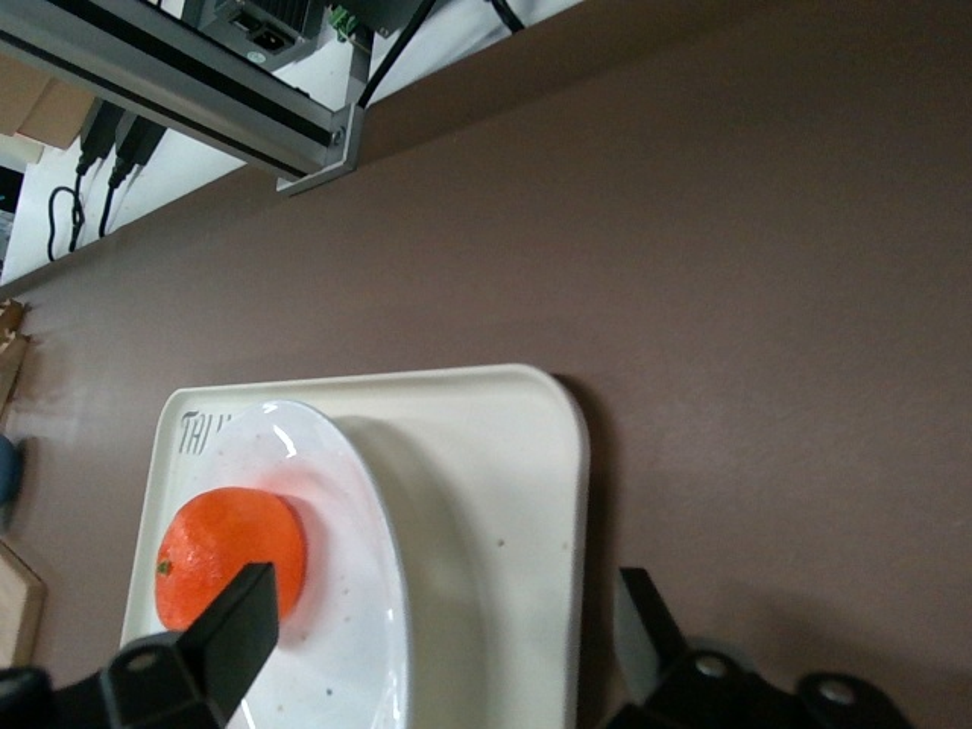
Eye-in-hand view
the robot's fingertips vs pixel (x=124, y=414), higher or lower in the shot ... lower
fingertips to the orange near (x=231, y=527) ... 15 centimetres
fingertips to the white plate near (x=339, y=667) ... 14 centimetres
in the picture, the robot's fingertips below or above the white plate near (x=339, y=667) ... above
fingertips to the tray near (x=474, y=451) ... 8 centimetres
